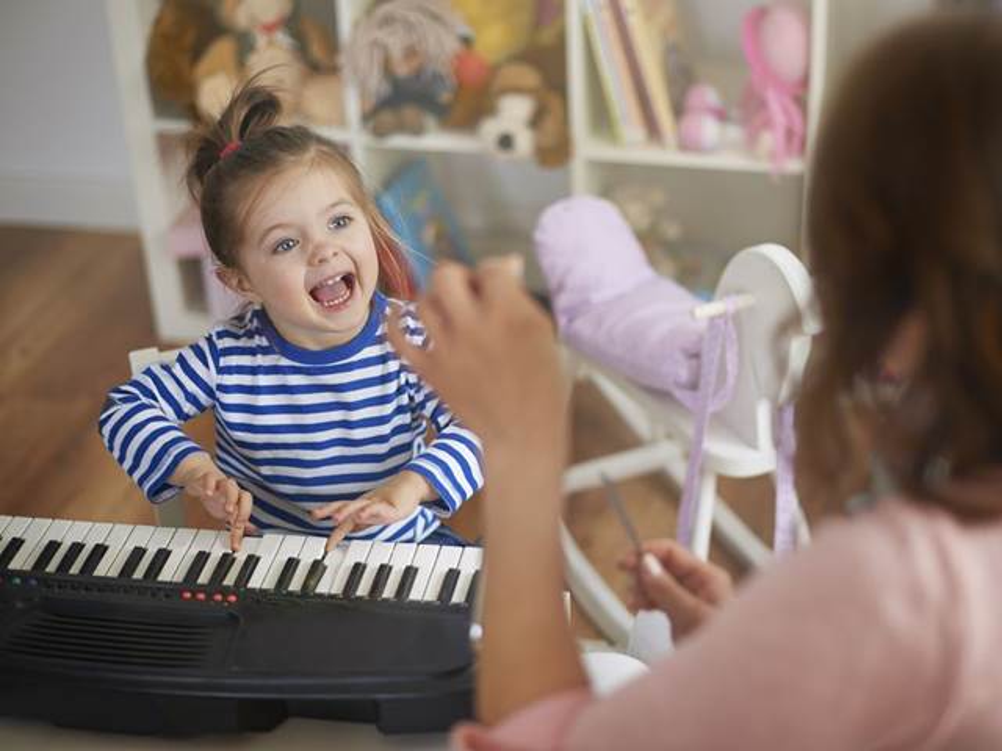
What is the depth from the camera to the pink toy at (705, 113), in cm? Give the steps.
Edge pixels: (702, 82), (702, 151)
Physical size across the line of sight: about 12.3 cm
Size in pixels = 151 - 82 = 69 px
Focal length: about 1460 px
Distance from the camera = focal length * physical size / size in pixels = 1460 * 12.3 / 69 = 260.3 cm
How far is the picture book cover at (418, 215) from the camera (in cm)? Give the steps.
Edge pixels: (415, 159), (467, 263)
Physical size across the line of sight: about 23.3 cm
Size in pixels = sqrt((467 - 415)^2 + (263 - 159)^2) = 116 px
Distance from the camera = focal length * physical size / size in pixels = 1460 * 23.3 / 116 = 293.3 cm
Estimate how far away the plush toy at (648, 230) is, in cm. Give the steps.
Edge pixels: (621, 184), (688, 280)
Physical size across the line of sight: about 22.7 cm
Size in pixels = sqrt((688 - 621)^2 + (280 - 184)^2) = 117 px
Distance from the camera = focal length * physical size / size in pixels = 1460 * 22.7 / 117 = 283.3 cm
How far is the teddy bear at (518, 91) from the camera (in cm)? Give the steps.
Edge pixels: (540, 46), (541, 166)
Physical size across the line of sight: about 22.1 cm
Size in pixels = sqrt((541 - 540)^2 + (166 - 46)^2) = 120 px
Distance from the camera = focal length * physical size / size in pixels = 1460 * 22.1 / 120 = 268.9 cm
